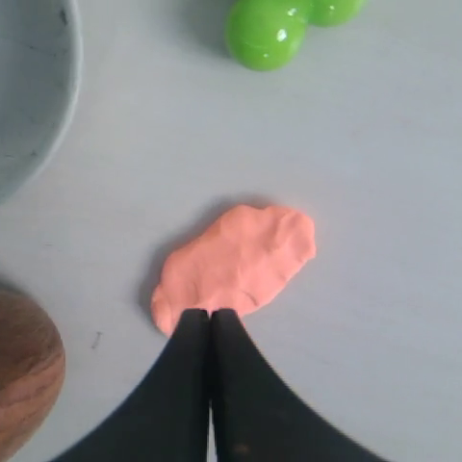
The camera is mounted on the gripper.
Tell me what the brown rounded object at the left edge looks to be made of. Probably wood
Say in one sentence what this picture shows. A dark gripper points at a soft-looking pink lump on a light surface, with parts of a green, a grey and a brown object around the edges.
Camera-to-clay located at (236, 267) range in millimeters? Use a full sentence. The clay located at (236, 267) appears at a camera distance of 210 mm.
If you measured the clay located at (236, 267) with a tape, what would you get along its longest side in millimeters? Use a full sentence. The actual length of the clay located at (236, 267) is close to 86 mm.
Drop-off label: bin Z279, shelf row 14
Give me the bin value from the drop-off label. The bin is Z279.
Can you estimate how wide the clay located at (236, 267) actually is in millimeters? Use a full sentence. The real width of the clay located at (236, 267) is roughly 43 mm.
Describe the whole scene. A flat, salmon-pink lump lies on a pale grey surface, just beyond the dark tips of a gripper. A shiny green rounded object is at the top edge, and part of a grey round dish-like object is at the upper left. A brown rounded object that looks wooden is partly visible at the lower left.
